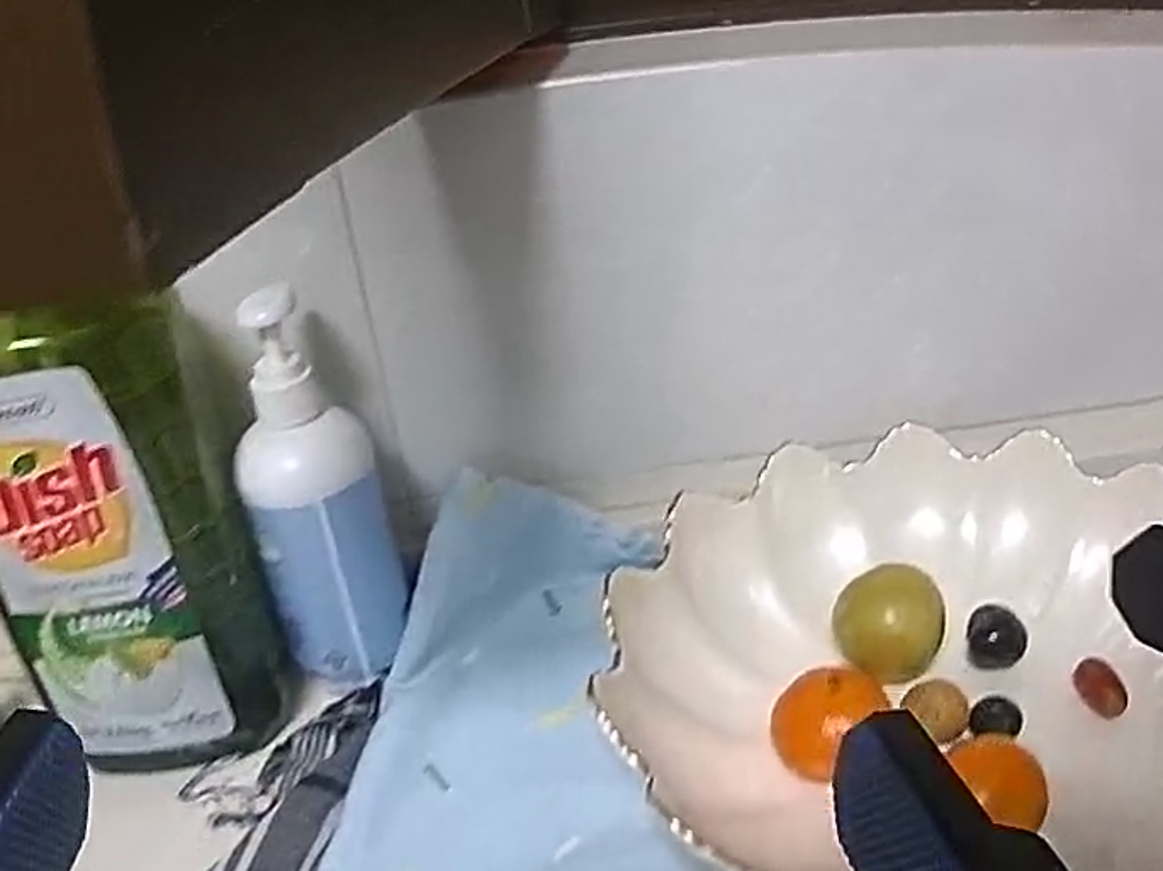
If the robot grabbed at the view's centre and missed the blue pump bottle @ (x=313, y=498), on which side of the blue pump bottle @ (x=313, y=498) did that attempt land, left or right?

Right

To set a sponge in the opposite half of the image from the blue pump bottle @ (x=313, y=498), should the robot put it in the left or right half?

Right

